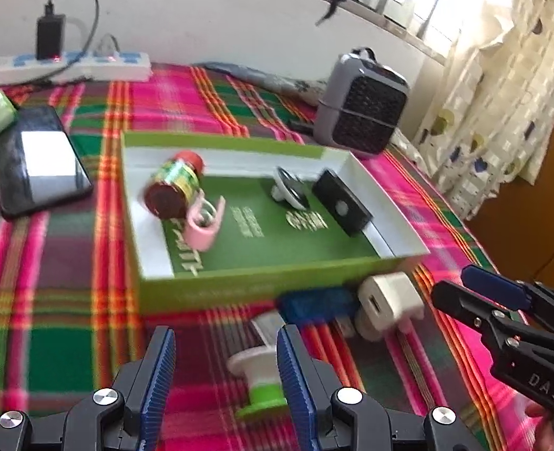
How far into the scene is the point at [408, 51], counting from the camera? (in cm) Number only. 62.9
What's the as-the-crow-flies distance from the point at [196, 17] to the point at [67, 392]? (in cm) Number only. 56.2
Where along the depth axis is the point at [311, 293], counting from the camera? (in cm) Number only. 20.6
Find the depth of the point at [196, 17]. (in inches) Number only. 18.2
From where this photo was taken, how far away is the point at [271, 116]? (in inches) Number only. 17.3
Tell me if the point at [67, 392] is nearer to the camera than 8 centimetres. No.
